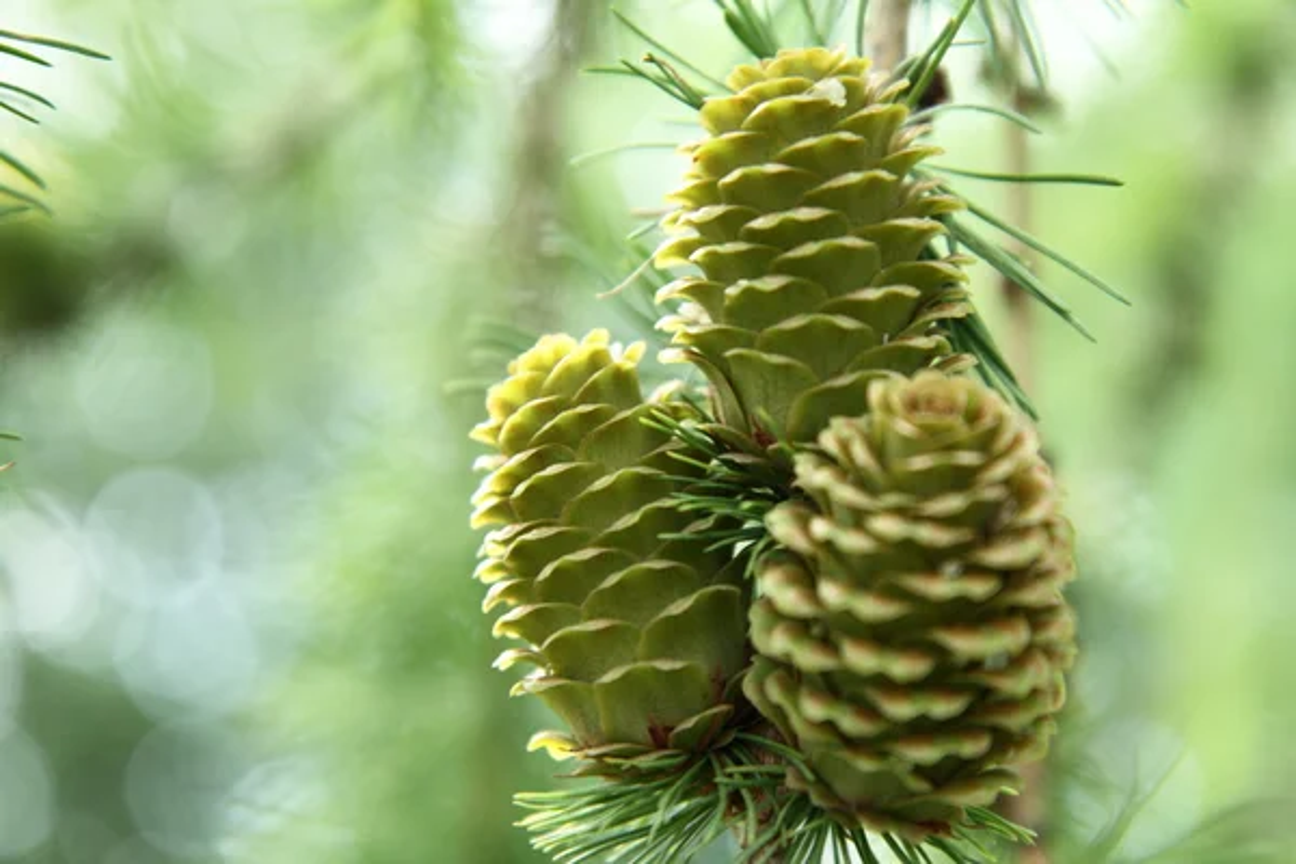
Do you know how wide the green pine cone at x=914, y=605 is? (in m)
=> It's about 0.023 metres across.
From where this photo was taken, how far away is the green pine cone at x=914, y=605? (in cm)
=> 13.5 centimetres, roughly.
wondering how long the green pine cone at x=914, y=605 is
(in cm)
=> 3.3 centimetres or so.
